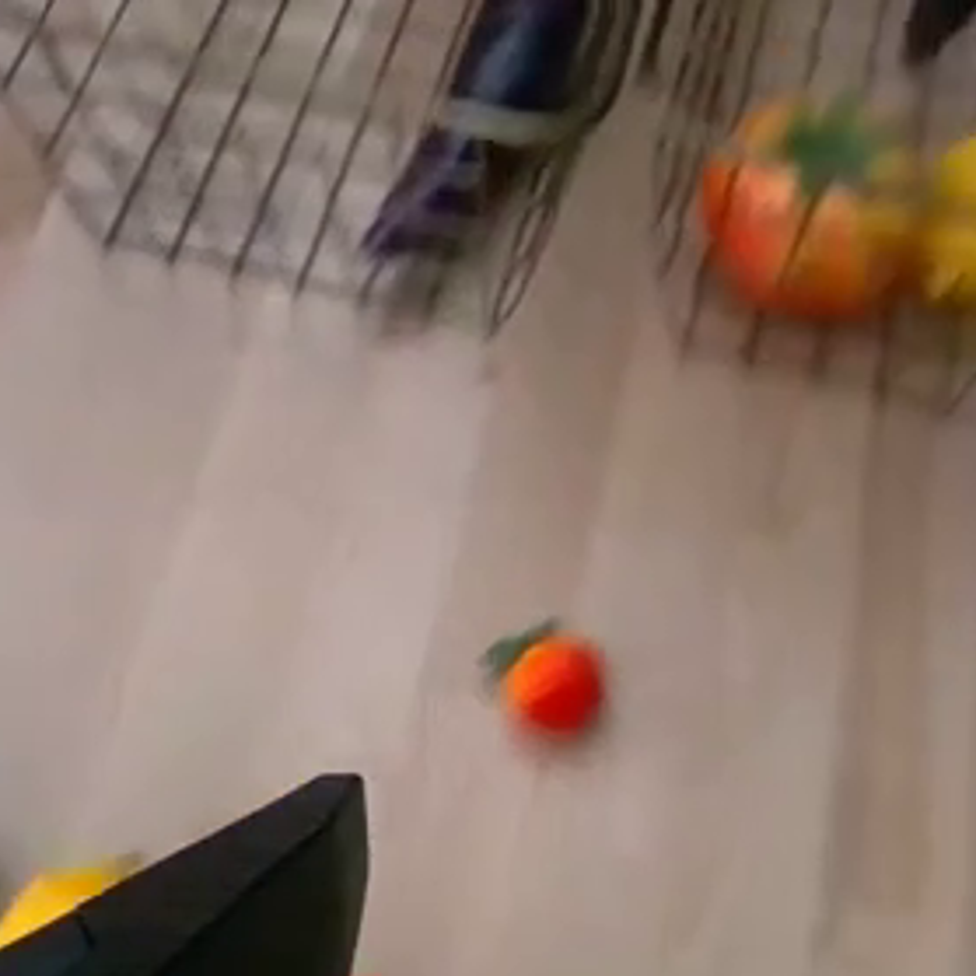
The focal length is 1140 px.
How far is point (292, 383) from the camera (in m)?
0.41
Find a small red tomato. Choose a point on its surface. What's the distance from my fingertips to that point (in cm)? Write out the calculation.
Where the fingertips would meet: pixel (664, 840), depth ≈ 11.0 cm
Small red tomato: pixel (550, 680), depth ≈ 34.7 cm
Forward = object depth − fingertip depth = 34.7 − 11.0 = 23.7 cm
Right of the fingertips ≈ -1.3 cm
Down from the fingertips ≈ -0.7 cm
Straight-line distance = √(forward² + right² + down²) = √(23.7² + (-1.3)² + (-0.7)²) = 23.7 cm
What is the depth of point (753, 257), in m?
0.41
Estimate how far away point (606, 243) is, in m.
0.45
